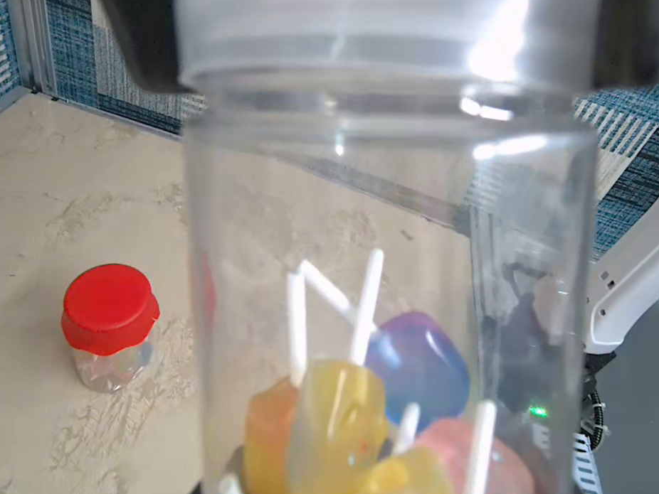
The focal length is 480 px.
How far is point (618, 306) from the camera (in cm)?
43.8
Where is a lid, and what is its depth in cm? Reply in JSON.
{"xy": [109, 318], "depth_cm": 38.8}
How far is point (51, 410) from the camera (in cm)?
41.9
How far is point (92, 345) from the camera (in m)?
0.388
